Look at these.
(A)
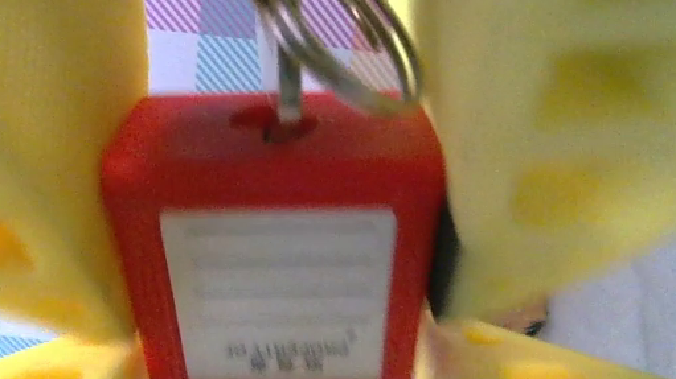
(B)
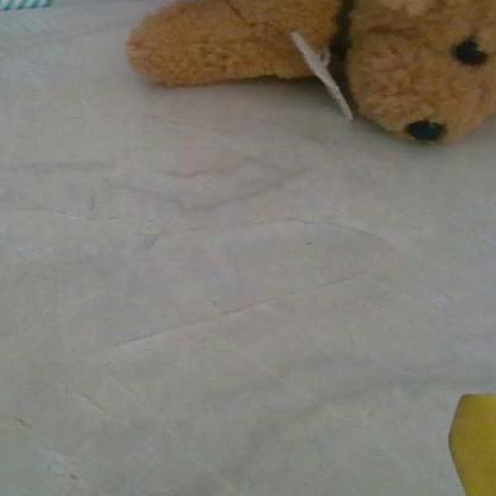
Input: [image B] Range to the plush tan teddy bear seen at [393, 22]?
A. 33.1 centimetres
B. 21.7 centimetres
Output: B
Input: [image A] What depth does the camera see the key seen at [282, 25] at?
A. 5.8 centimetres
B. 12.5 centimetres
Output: A
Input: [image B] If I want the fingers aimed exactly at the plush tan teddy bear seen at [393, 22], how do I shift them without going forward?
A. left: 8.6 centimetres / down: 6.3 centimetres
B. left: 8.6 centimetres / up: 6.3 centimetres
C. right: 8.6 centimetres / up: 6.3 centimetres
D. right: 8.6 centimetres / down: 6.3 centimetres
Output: C
